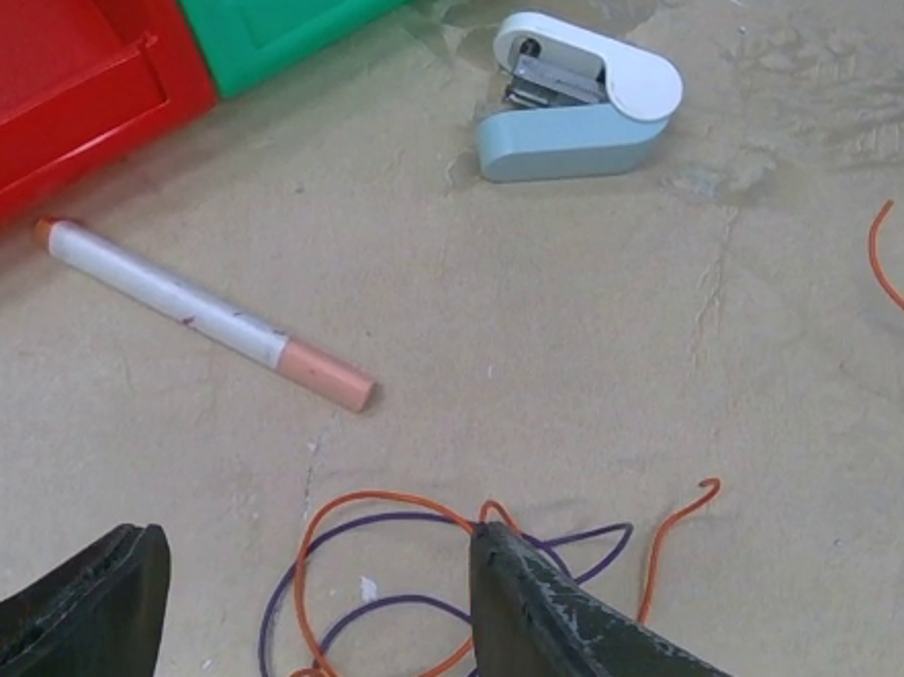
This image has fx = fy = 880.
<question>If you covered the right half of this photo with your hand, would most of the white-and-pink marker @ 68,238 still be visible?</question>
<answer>Yes</answer>
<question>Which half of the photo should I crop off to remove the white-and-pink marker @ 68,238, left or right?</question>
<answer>Left</answer>
